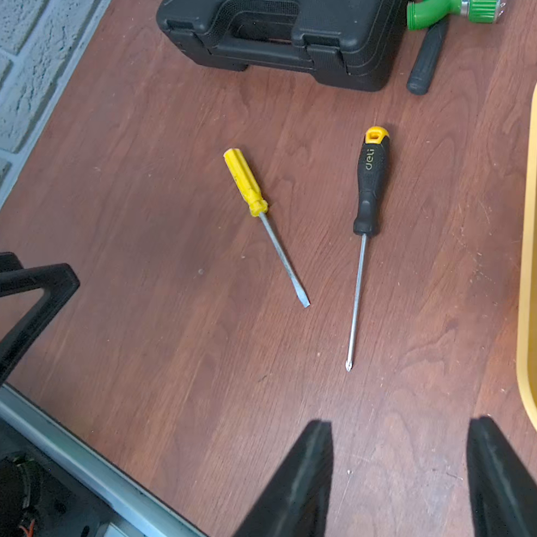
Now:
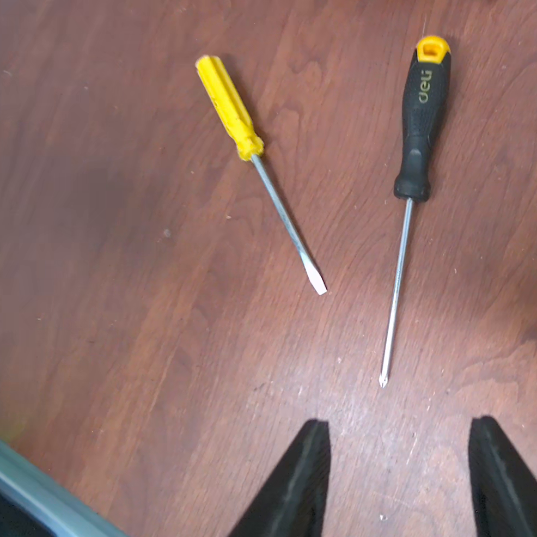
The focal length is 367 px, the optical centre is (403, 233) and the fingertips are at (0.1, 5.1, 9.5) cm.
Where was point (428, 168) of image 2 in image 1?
[377, 213]
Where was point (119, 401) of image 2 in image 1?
[162, 397]
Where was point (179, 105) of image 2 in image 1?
[212, 182]
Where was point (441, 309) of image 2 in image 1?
[389, 311]
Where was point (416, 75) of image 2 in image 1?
[364, 152]
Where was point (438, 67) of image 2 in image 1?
[378, 146]
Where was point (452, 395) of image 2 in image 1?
[398, 374]
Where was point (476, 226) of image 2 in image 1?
[412, 251]
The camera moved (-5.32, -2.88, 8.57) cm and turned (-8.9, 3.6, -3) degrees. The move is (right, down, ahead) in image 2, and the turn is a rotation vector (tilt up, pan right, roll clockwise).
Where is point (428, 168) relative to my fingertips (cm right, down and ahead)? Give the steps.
Same point in image 1: (377, 213)
Lens distortion: small
With the camera's turn undone = (377, 213) rotated by (8.9, -3.6, 3) degrees = (355, 153)
Disparity in x = 355 - 428 = -73 px
Pixels from centre = 355 - 403 = -48 px
Depth = (focal length × move right - pixels from centre × move ahead) / disparity = (367 × (-5.32) - (-48) × 8.57) / (-73) = (-1952.44 - (-411.36)) / (-73) = -1541.08 / (-73) = 21.1 cm
Right of the camera ≈ 1.4 cm
Down from the camera ≈ -3.5 cm
Offset = (right, down, depth) - fingertips = (1.4, -3.5, 21.1) - (0.1, 5.1, 9.5) = (1.3, -8.6, 11.6) cm
Would the fingertips close on that exact spot? no
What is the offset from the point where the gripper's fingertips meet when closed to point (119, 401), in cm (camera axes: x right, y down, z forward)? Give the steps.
Same point in image 1: (162, 397)
Lens distortion: small
With the camera's turn undone = (162, 397) rotated by (8.9, -3.6, 3) degrees = (135, 325)
Disparity in y = 325 - 401 = -76 px
Pixels from centre = 325 - 233 = 92 px
Depth = (focal length × move down - pixels from centre × move ahead) / disparity = (367 × (-2.88) - 92 × 8.57) / (-76) = (-1056.96 - 788.44) / (-76) = -1845.4 / (-76) = 24.3 cm
Right of the camera ≈ -18.8 cm
Down from the camera ≈ 10.4 cm
Offset = (right, down, depth) - fingertips = (-18.8, 10.4, 24.3) - (0.1, 5.1, 9.5) = (-18.9, 5.3, 14.8) cm
Would the fingertips close on that exact spot? no
